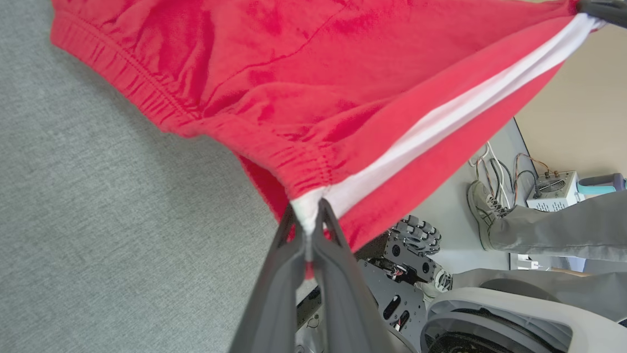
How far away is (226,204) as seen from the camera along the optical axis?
0.584 ft

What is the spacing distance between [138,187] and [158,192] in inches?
0.42

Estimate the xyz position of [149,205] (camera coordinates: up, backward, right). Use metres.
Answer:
(-0.017, -0.156, -0.098)

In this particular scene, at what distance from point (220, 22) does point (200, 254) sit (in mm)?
148

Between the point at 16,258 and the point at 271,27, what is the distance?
0.202m

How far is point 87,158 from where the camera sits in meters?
0.142

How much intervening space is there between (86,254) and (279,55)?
17.0 cm

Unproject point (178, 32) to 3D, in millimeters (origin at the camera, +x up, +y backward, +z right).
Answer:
(88, -157, -83)

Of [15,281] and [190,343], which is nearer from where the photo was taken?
[15,281]

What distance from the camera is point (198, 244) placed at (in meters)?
0.168

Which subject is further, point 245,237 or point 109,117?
point 245,237

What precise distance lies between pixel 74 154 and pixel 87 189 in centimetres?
2.1

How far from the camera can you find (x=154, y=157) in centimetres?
15.8

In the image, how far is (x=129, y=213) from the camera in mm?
151

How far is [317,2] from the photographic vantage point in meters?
0.207

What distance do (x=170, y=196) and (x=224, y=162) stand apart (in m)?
0.039

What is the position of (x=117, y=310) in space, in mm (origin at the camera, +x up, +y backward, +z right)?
(-75, -146, -109)

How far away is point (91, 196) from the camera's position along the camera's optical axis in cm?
14.3

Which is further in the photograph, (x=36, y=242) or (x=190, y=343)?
(x=190, y=343)

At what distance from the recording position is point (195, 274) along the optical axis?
166mm

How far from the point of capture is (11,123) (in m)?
0.126
